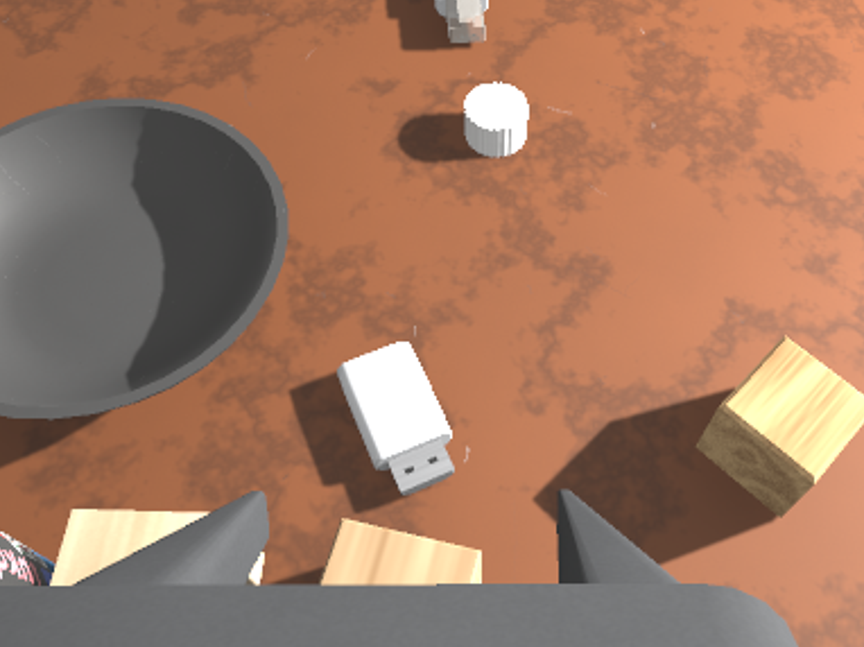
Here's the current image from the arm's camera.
how far forward along the tool axis is the bowl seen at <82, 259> relative to the finger tips
Answer in centimetres. Tell me briefly.
Estimated 9.0 centimetres.
In this image, is the plug seen at <399, 417> less than 10 centimetres from the tips of the fingers?
yes
On which side, left or right, of the fingers is the cube seen at <783, 426>? Tell me briefly.
For the cube seen at <783, 426>, it's right.
What up/down adjustment of the end effector, in its own frame, centers it on the cap seen at <496, 118>? Answer in centimetres. Tell me briefly.
A correction of 6.2 centimetres up.
How much left-right adjustment before the fingers are lined up with the bowl? Answer in centimetres. Tell me briefly.
Something like 10.2 centimetres to the left.
how far till the fingertips are even with the cube seen at <783, 426>
Answer in centimetres. Tell me briefly.
Roughly 4.0 centimetres ahead of the tips.
Verify: TCP axis passes within 5 centimetres of pixel <507, 19>.
no
